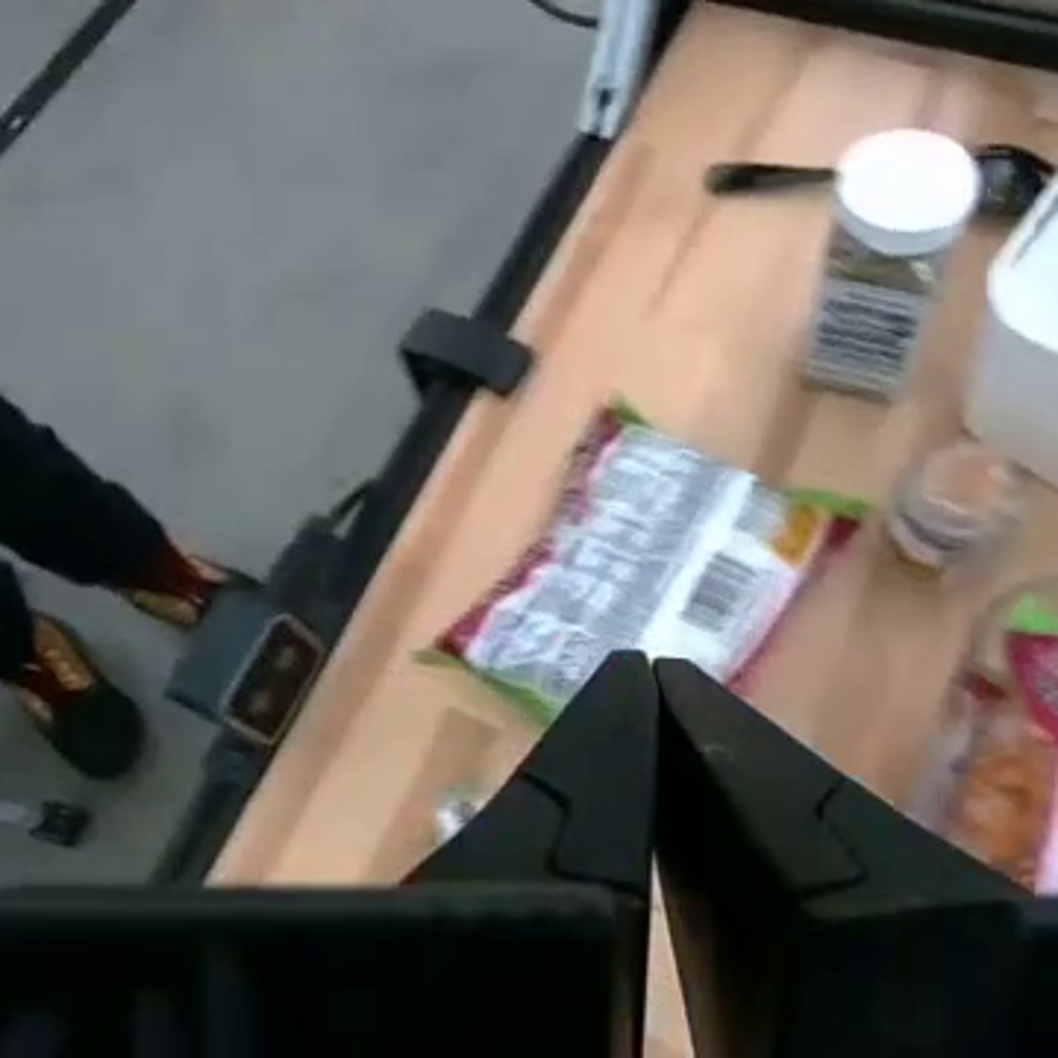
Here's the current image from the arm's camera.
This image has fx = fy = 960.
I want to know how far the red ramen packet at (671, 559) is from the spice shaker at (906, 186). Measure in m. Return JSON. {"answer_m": 0.148}
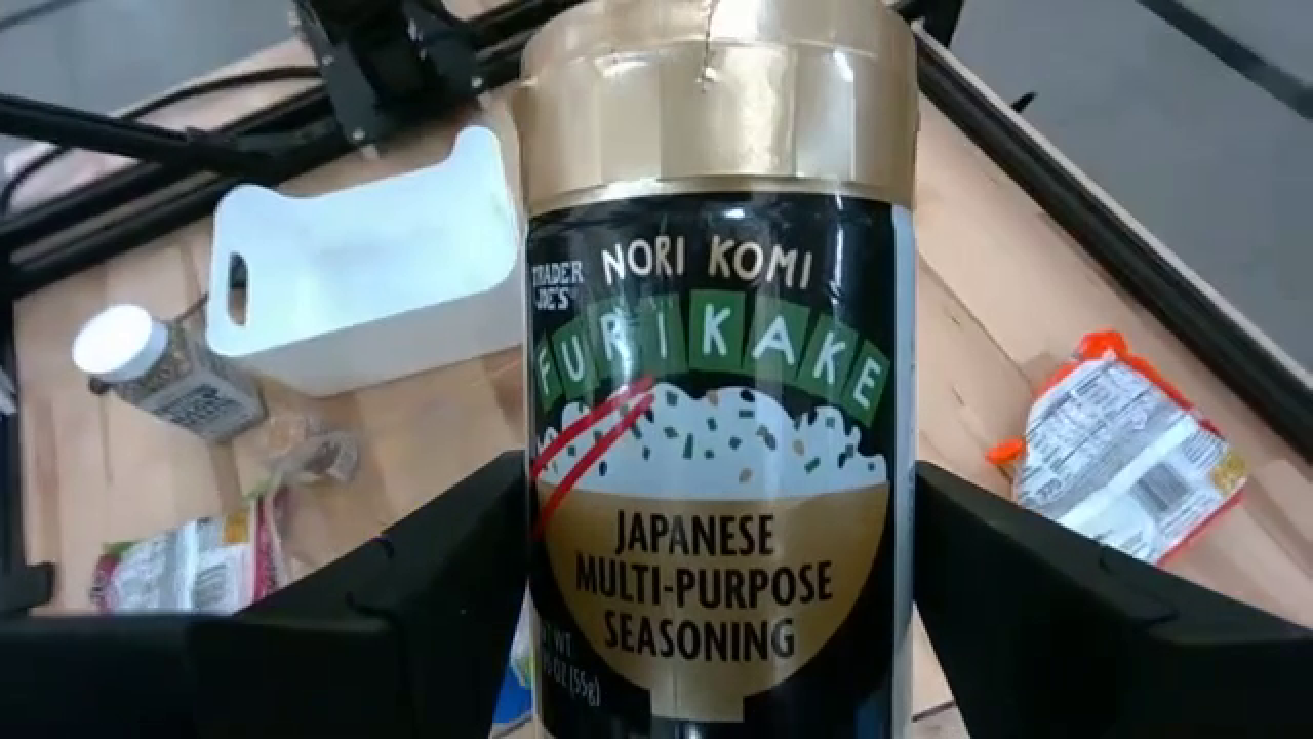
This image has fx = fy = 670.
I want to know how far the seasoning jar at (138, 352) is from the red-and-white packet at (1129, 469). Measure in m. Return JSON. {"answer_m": 0.549}
